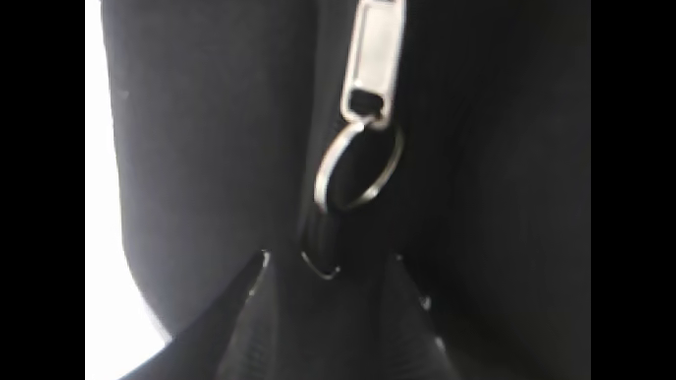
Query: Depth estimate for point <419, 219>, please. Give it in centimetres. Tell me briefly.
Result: Judging by eye, point <419, 219> is 11.9 centimeters from the camera.
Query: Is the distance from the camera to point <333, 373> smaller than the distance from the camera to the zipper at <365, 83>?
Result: No
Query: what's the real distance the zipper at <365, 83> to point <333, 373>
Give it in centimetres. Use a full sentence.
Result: Between the zipper at <365, 83> and point <333, 373>, the distance is 7.4 centimeters.
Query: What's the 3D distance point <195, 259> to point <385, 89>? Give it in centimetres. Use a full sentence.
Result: Measured in 3D, the distance from point <195, 259> to point <385, 89> is 7.8 centimeters.
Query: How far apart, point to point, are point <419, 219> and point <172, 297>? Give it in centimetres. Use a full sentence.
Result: The segment joining point <419, 219> and point <172, 297> has a length of 7.7 centimeters.
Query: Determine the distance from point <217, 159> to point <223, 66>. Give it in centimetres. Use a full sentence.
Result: Taking depth into account, point <217, 159> and point <223, 66> are 2.5 centimeters apart.
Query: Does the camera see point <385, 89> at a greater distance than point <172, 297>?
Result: No
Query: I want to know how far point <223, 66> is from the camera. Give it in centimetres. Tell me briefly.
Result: The range from the camera to point <223, 66> is 12.0 centimeters.
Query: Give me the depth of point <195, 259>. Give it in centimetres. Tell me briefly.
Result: The depth of point <195, 259> is 13.8 centimeters.
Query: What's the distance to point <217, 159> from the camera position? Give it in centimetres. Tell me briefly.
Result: The distance from the camera to point <217, 159> is 12.7 centimeters.
